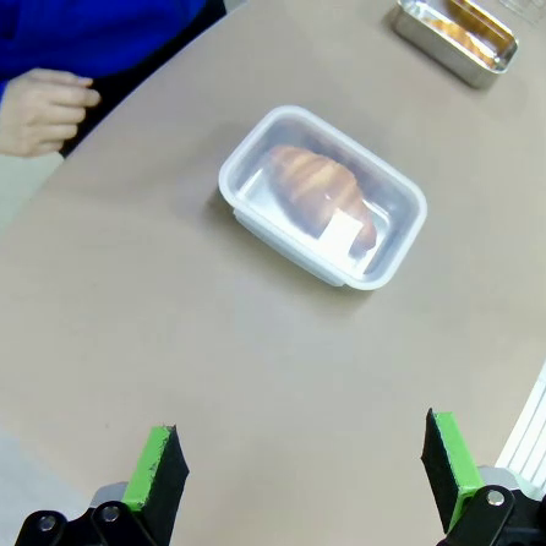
The breadth of the container located at (306, 189) is about 5.4 inches.
A ruler laid along the container located at (306, 189) would read about 7.8 inches.
Relative to the camera, the container located at (306, 189) sits at a depth of 17.3 inches.
